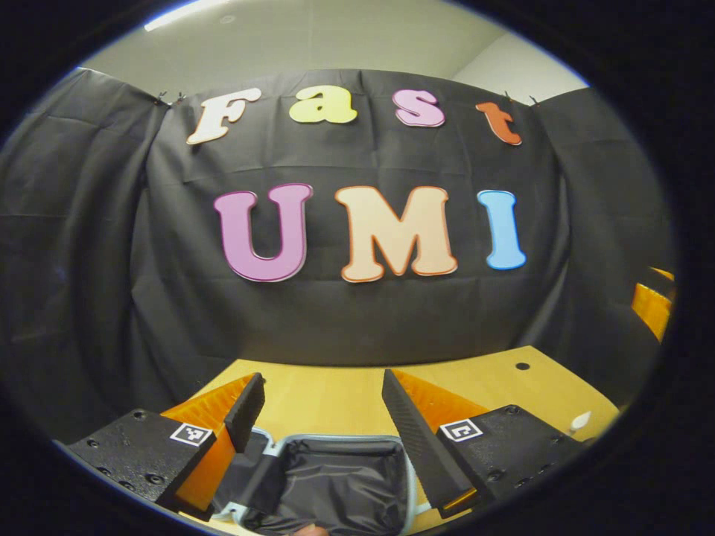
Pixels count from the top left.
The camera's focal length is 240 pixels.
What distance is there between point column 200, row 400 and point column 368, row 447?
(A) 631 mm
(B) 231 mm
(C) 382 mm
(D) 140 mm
C
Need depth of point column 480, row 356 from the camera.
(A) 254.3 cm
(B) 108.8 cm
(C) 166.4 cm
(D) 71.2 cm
D
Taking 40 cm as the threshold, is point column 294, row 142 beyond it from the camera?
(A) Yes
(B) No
A
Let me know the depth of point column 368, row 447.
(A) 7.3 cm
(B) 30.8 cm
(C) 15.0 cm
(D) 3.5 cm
B
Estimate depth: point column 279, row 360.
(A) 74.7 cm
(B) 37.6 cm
A
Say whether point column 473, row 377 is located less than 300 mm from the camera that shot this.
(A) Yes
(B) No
B
